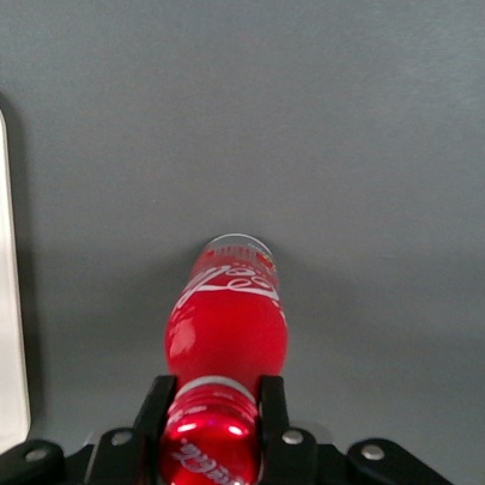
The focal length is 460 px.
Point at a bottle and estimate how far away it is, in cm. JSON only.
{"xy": [226, 321], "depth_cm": 17.5}
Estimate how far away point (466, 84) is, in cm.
28.8
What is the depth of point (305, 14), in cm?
27.7
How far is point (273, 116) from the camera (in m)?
0.288
